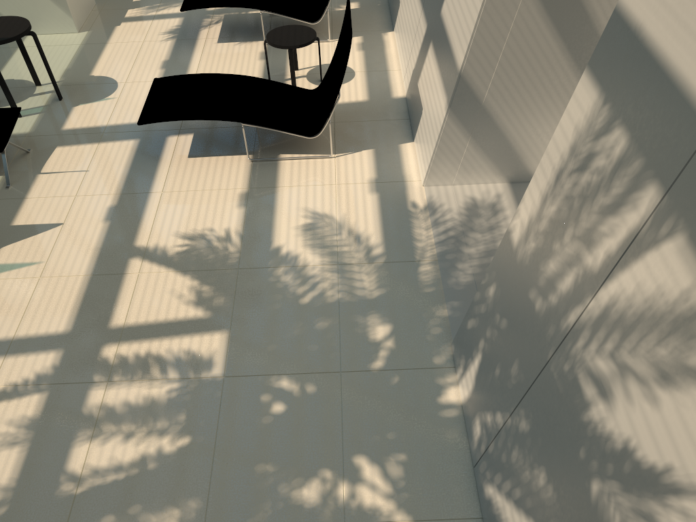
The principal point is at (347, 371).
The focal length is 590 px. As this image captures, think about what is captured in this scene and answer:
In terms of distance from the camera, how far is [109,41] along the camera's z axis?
7.76 m

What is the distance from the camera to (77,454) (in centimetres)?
381

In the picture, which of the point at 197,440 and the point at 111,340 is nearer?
the point at 197,440

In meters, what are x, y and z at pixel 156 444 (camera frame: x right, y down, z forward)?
(-1.24, 0.48, 3.83)

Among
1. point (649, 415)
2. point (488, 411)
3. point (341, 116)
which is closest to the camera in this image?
point (649, 415)

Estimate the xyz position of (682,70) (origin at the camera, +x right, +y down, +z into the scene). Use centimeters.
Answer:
(119, -107, 211)

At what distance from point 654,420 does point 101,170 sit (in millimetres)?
5599

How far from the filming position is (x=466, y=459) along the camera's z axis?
3.69m

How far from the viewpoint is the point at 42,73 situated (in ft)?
23.8

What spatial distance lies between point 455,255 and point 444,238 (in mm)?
241

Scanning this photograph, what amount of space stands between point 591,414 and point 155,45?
7.63m

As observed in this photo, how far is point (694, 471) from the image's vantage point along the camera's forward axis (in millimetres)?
1867

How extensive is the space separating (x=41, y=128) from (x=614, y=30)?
6012 millimetres

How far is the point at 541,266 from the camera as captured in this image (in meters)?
3.02

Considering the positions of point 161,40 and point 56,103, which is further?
point 161,40

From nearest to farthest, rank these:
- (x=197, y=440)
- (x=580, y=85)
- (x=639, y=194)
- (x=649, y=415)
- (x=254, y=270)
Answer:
(x=649, y=415)
(x=639, y=194)
(x=580, y=85)
(x=197, y=440)
(x=254, y=270)

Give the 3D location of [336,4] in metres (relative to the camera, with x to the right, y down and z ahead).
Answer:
(-0.17, -5.14, 8.30)

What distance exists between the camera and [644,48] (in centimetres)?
234

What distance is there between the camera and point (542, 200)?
3075mm

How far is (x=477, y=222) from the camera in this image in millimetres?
5156

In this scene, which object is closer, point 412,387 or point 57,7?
point 412,387

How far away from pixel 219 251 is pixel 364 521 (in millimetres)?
2728

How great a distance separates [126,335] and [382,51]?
16.8ft
